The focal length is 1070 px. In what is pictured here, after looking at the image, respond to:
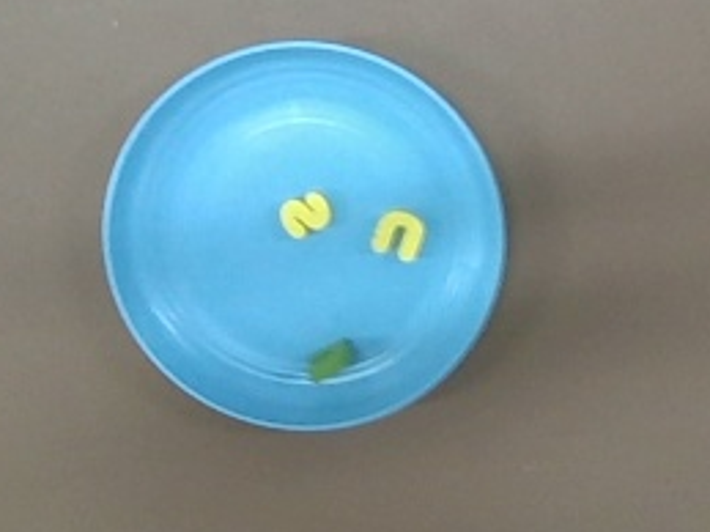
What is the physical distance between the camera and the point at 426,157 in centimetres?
53.3

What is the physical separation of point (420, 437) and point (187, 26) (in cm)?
24.8

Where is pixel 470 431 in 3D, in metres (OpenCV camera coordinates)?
(0.063, 0.089, 0.578)

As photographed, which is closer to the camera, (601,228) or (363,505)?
(601,228)

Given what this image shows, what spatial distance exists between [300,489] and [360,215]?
157mm

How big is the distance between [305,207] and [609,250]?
161 millimetres

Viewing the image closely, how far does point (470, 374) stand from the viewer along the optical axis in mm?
570

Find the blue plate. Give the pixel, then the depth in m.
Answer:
(201,324), 0.556 m

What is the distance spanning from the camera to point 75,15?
0.528 metres

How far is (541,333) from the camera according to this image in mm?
564

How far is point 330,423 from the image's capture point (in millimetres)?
550

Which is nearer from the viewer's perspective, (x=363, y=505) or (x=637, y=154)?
(x=637, y=154)

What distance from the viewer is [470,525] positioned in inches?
23.29

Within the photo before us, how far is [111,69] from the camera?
534 millimetres

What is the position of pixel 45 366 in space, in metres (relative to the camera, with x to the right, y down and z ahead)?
(-0.163, 0.052, 0.572)

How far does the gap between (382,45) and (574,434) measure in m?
0.233

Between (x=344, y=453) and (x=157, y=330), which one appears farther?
(x=344, y=453)

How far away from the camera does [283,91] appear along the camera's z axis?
0.529 meters
